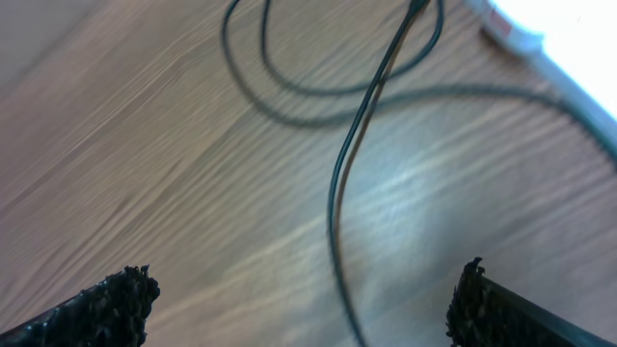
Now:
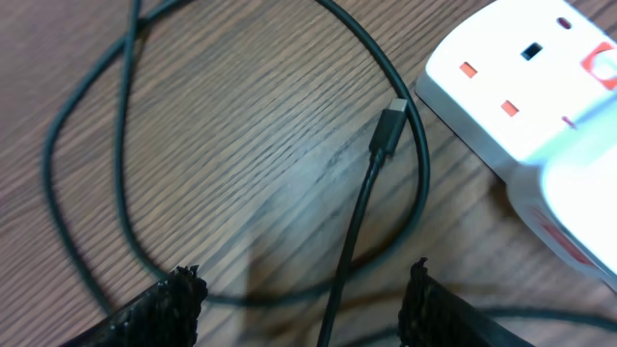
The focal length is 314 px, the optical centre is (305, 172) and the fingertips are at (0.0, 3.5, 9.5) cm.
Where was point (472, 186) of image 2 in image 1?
[469, 30]
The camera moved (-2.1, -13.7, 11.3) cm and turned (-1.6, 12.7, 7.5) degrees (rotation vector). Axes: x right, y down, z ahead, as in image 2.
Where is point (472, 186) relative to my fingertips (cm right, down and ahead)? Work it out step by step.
In image 1: (469, 30)
Lens distortion: small
Without the rotation = (469, 30) rotated by (1.6, -12.7, -7.5) degrees = (372, 16)
Shift in y = 16 - 186 = -170 px
Pixels from centre = 16 - 172 = -156 px
Depth = (focal length × move down - pixels from centre × move ahead) / shift = (314 × (-13.7) - (-156) × 11.3) / (-170) = (-4301.8 - (-1762.8)) / (-170) = -2539 / (-170) = 14.9 cm
Right of the camera = (x - centre x) × depth / focal length = (472 - 305) × 14.9 / 314 = 7.9 cm
Down from the camera = (y - centre y) × depth / focal length = (186 - 172) × 14.9 / 314 = 0.7 cm
From the fingertips = (right, down, depth) - fingertips = (7.9, 0.7, 14.9) - (0.0, 3.5, 9.5) = (7.9, -2.8, 5.4) cm
Would the fingertips close on that exact spot? no
